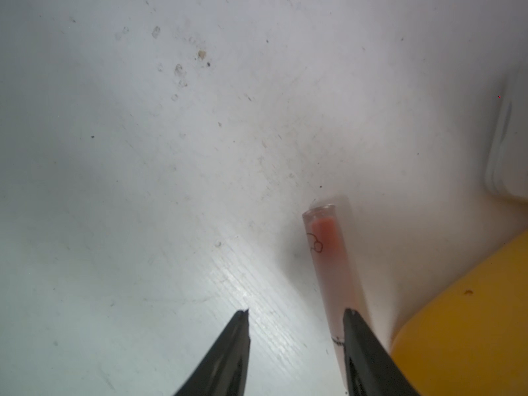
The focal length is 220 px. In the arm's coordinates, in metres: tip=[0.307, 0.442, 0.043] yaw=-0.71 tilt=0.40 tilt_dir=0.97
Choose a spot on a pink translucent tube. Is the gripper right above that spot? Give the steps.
Pink translucent tube: at (329, 252)
Where the gripper would land: (296, 287)
Offset right in the image ~ 0.017 m
Offset up in the image ~ 0.021 m
Image right, in the arm's axes = (cos(yaw), sin(yaw)) = (cos(-0.71), sin(-0.71)) = (0.758, -0.652)
Image up, in the arm's axes = (-sin(yaw), cos(yaw)) = (0.652, 0.758)
Move = offset right * image right + offset up * image up = 0.017 * (0.758, -0.652) + 0.021 * (0.652, 0.758) = (0.027, 0.005) m
Target = tip + move = (0.307, 0.442) + (0.027, 0.005) = (0.334, 0.447) m
Distance to move = sqrt(0.027**2 + 0.005**2) = 0.027 m
Lined up (within 0.02 m)? 0.027 >= 0.02, so no
